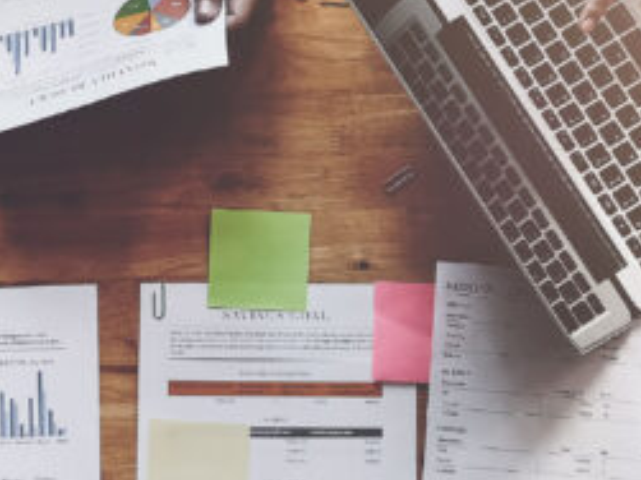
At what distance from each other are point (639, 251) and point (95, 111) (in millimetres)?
533

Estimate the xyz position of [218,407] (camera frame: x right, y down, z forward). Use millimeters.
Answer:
(-97, 160, 1169)

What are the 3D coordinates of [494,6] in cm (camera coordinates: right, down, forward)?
(16, -22, 115)

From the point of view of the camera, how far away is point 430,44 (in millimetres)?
1114

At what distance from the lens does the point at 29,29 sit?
1.17 meters

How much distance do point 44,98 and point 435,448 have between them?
0.49 meters

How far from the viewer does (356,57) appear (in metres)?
1.21

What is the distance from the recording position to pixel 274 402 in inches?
46.2

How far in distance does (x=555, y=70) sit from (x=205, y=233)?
14.3 inches

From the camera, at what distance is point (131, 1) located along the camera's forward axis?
1.16 metres

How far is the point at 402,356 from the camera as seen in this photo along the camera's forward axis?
118 cm

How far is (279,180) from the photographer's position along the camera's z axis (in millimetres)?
1190

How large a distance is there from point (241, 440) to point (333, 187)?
0.26 meters

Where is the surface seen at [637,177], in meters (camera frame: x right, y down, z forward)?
(0.29, -0.06, 1.14)

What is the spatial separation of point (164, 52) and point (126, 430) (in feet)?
1.17

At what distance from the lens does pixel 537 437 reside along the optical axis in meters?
1.17

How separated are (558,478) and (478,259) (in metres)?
0.22

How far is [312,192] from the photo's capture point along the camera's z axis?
119 centimetres
